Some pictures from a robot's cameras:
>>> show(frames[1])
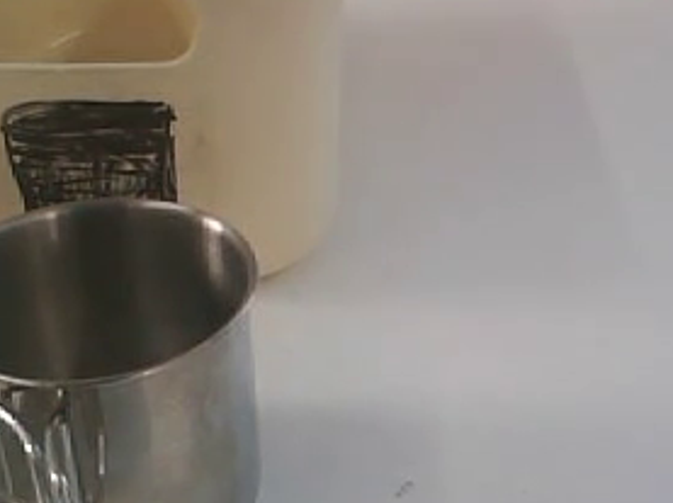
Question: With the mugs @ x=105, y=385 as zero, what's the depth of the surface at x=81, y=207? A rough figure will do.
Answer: Just about 7 cm.

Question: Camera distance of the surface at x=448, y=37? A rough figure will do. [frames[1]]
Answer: 69 cm.

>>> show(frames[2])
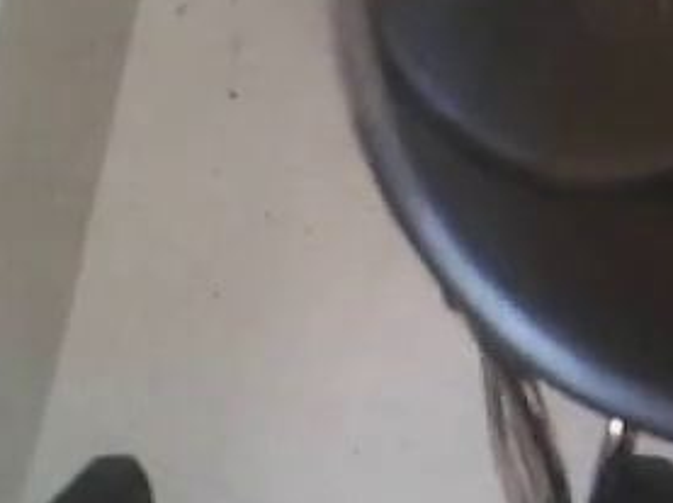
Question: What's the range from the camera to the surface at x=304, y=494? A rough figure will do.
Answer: It's about 17 cm away.

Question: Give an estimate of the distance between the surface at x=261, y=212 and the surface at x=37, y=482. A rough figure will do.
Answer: They're about 5 cm apart.

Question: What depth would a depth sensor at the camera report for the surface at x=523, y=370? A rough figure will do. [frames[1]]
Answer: The surface at x=523, y=370 sits about 43 cm away.

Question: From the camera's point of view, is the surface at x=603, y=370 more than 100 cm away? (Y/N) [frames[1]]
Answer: N

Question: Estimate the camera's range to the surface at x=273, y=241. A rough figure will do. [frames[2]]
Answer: It's roughly 17 cm from the lens.

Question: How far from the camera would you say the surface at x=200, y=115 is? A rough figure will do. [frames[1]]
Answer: Around 44 cm.

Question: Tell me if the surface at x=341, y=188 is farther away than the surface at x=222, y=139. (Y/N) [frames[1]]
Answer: Y

